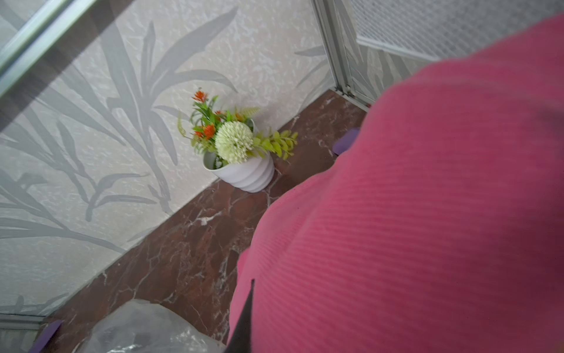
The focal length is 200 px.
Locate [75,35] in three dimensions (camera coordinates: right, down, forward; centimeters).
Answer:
(-33.3, -22.1, 32.7)

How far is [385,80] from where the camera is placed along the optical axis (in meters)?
0.402

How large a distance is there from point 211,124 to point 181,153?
19.5 centimetres

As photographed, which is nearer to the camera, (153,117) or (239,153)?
(239,153)

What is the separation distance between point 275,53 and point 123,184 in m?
0.482

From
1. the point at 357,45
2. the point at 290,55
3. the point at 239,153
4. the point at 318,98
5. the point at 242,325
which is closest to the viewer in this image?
the point at 242,325

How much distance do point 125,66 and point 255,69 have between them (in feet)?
0.829

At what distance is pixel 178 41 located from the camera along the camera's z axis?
1.247 ft

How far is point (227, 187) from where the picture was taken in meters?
0.510

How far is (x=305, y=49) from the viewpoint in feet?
1.517

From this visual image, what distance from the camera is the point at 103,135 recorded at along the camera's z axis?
16.85 inches

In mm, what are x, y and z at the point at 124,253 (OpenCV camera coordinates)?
(-458, 213, 598)

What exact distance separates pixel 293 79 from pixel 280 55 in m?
0.064

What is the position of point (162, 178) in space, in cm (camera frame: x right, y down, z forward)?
(-30.4, 0.1, 53.1)

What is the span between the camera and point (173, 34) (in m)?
0.371

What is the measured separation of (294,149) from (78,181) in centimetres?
51.2

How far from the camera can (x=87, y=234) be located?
552mm

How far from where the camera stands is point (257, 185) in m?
0.424

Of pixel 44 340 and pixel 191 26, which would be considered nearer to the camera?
pixel 191 26

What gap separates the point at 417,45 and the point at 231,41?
365mm

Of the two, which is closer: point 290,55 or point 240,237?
point 240,237

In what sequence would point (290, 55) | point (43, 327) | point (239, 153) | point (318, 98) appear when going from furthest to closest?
1. point (43, 327)
2. point (318, 98)
3. point (290, 55)
4. point (239, 153)

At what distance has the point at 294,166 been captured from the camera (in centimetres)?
43.1
